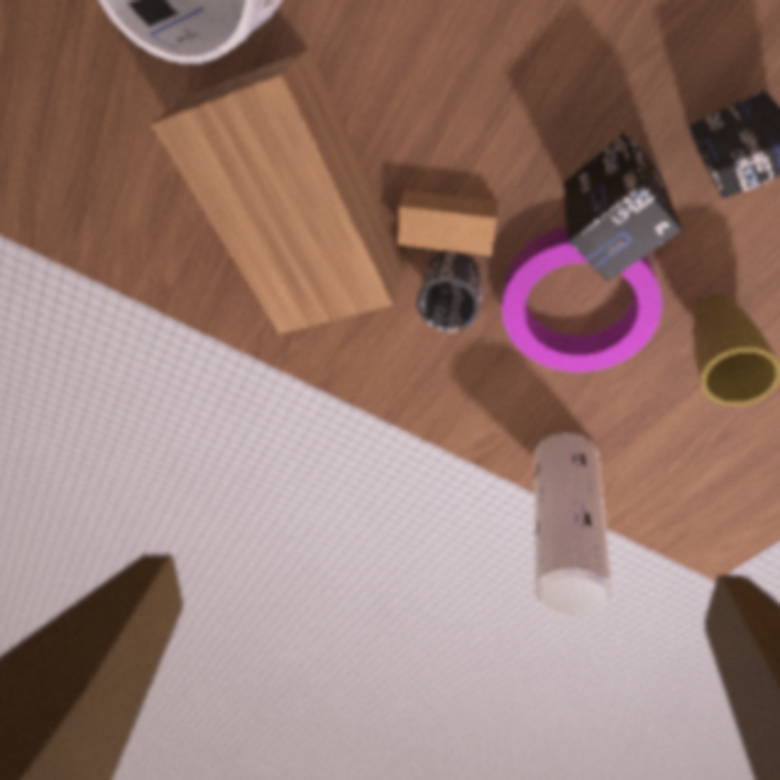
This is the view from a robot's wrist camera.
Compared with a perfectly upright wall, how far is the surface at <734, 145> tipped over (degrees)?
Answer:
0
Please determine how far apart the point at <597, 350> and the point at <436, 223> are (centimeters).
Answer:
14.7
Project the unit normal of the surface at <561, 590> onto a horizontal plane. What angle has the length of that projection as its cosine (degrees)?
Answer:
88
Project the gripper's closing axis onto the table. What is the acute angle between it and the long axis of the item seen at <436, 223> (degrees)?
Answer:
3
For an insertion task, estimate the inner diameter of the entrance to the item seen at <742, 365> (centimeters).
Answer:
4.0
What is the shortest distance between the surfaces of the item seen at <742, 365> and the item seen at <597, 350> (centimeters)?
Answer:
2.4
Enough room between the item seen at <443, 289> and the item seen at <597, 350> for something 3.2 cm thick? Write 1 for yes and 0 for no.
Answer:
0
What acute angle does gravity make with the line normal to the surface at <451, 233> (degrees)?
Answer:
0
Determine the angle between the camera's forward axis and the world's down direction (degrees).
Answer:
43
